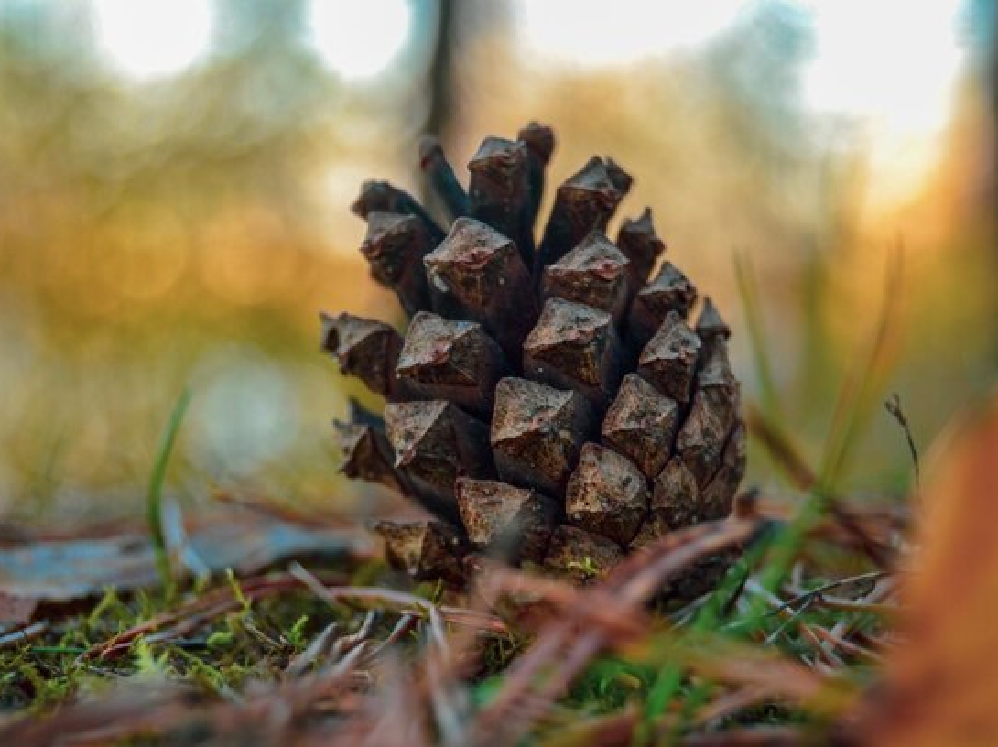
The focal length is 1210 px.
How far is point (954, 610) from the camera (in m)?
0.081
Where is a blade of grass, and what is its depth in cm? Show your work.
Location: (841, 431)
Opposite edges: (775, 588), (900, 244)
Apparent size = √((900 - 775)² + (588 - 244)²) = 366 px
Actual size ≈ 3.8 cm
Depth = focal length · actual size / apparent size = 1210 · 3.8 / 366 = 12.6 cm
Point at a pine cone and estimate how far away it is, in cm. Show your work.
Location: (535, 372)
Opposite edges: (422, 145), (696, 588)
Apparent size = √((696 - 422)² + (588 - 145)²) = 521 px
Actual size ≈ 5.9 cm
Depth = focal length · actual size / apparent size = 1210 · 5.9 / 521 = 13.7 cm
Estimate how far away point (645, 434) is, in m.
0.133
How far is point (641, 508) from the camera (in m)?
0.133
